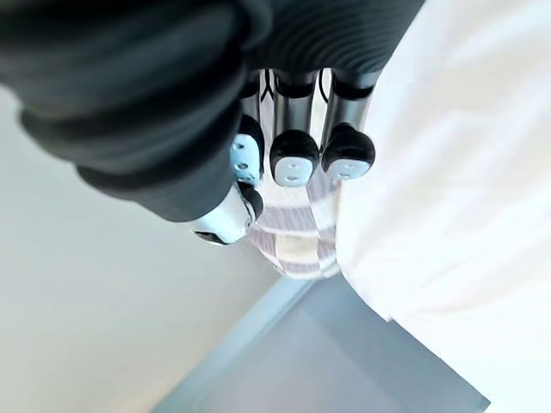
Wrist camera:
Measured in 3D, the distance from the spot at pixel [362, 150] to the spot at pixel [184, 221] is 0.074m.
Looking at the spot at pixel [362, 150] and the spot at pixel [229, 163], the camera sits closer to the spot at pixel [229, 163].
Depth-wise, of the spot at pixel [184, 221] and the spot at pixel [323, 49], the nearer is the spot at pixel [323, 49].
Looking through the camera, the spot at pixel [356, 74] is about 0.086m away.
The distance from the camera to the spot at pixel [86, 180] comes out to 0.060m.
The camera is separated from the spot at pixel [477, 30] by 0.217m.
